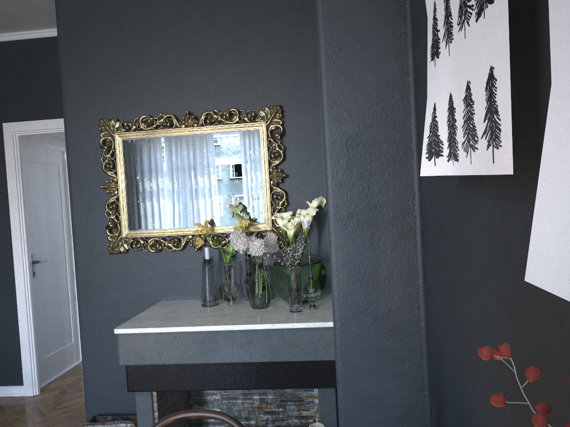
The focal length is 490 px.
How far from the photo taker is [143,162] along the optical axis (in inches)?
110

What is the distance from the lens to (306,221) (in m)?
2.29

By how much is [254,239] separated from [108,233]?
94 cm

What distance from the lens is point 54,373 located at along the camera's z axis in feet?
14.9

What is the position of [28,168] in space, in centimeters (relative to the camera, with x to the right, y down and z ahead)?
(-224, -46, 431)

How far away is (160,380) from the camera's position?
2.24m

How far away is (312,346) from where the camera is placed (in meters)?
2.15

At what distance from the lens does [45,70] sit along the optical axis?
13.2ft

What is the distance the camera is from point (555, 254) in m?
0.36

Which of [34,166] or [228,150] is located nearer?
[228,150]

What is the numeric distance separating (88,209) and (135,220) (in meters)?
0.30

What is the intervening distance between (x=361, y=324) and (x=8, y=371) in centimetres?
376

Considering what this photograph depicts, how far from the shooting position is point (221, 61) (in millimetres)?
2737

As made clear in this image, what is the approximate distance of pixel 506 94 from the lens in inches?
19.9

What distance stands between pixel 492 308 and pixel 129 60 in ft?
8.22

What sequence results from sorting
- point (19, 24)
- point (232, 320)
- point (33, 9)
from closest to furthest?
point (232, 320) < point (33, 9) < point (19, 24)

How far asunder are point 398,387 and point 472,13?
131cm

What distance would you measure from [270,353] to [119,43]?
192 cm

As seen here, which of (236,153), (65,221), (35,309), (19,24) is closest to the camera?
(236,153)

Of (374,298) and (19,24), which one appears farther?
(19,24)

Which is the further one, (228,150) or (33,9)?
(33,9)

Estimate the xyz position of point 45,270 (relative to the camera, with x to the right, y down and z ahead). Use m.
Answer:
(-2.18, 0.45, 4.49)

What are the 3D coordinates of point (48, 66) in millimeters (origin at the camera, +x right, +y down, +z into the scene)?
(-1929, -1259, 4020)
